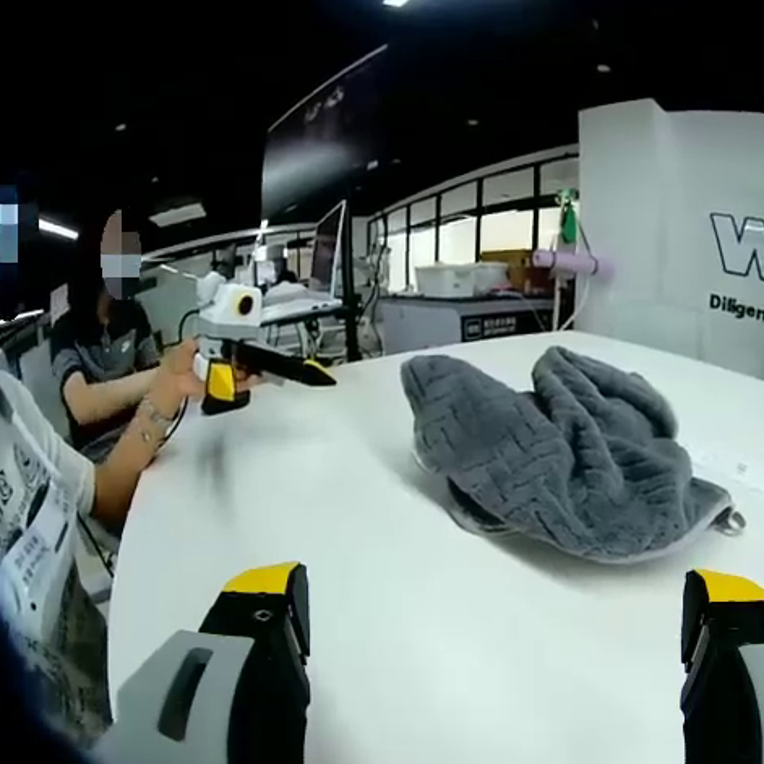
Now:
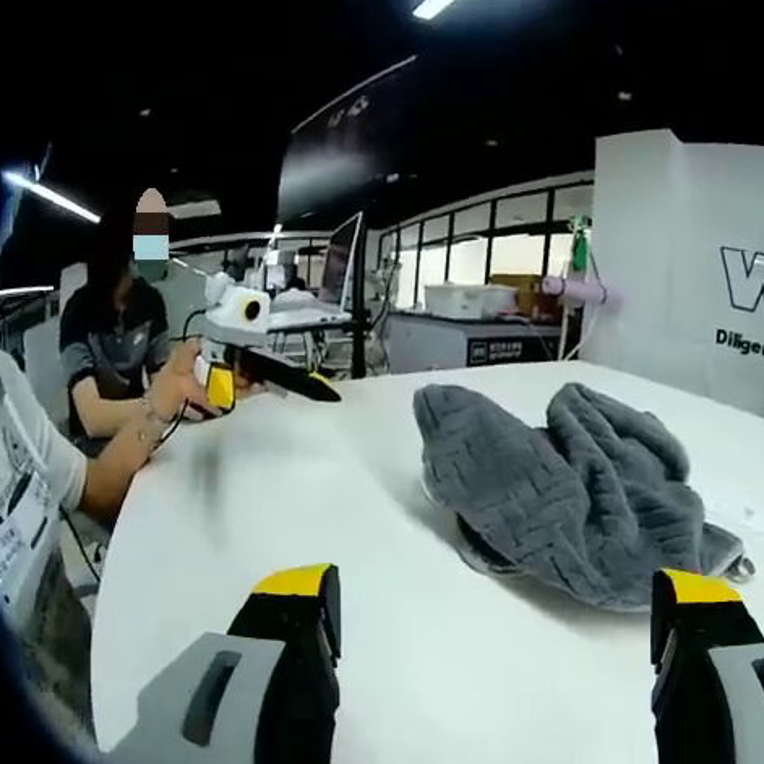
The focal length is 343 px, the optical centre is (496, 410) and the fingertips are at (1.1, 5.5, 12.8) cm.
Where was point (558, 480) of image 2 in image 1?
[542, 438]
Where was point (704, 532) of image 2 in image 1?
[691, 485]
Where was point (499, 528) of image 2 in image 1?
[486, 486]
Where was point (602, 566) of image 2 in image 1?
[587, 518]
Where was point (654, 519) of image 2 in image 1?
[638, 472]
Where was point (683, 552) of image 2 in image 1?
[667, 502]
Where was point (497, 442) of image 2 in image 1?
[481, 404]
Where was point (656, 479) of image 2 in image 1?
[642, 435]
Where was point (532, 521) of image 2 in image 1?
[518, 477]
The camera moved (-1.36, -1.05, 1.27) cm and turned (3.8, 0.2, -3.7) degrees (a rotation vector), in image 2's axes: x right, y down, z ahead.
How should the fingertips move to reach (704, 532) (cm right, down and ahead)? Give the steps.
Match in image 1: (691, 485)
Lens distortion: too large to triangulate
Estimated depth ~ 22.0 cm
Right of the camera ~ 16.3 cm
Down from the camera ~ 9.6 cm
From the fingertips = (right, down, depth) - fingertips = (16.3, 9.6, 22.0) - (1.1, 5.5, 12.8) = (15.2, 4.1, 9.2) cm
If I closed now, would that point be between the fingertips? no
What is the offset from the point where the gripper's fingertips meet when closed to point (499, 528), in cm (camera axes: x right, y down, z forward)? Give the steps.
Match in image 1: (486, 486)
Lens distortion: small
Corrected for the turn = (486, 486) rotated by (-3.8, -0.2, 3.7) degrees = (479, 509)
Disparity in x = 479 - 499 = -20 px
Pixels from centre = 479 - 496 = -17 px
Depth = (focal length * move right - pixels from centre * move ahead) / disparity = (343 * (-1.36) - (-17) * 1.27) / (-20) = (-466.48 - (-21.59)) / (-20) = -444.89 / (-20) = 22.2 cm
Right of the camera ~ 0.2 cm
Down from the camera ~ 8.0 cm
From the fingertips = (right, down, depth) - fingertips = (0.2, 8.0, 22.2) - (1.1, 5.5, 12.8) = (-0.9, 2.5, 9.4) cm
If I closed now, would that point be between the fingertips? no
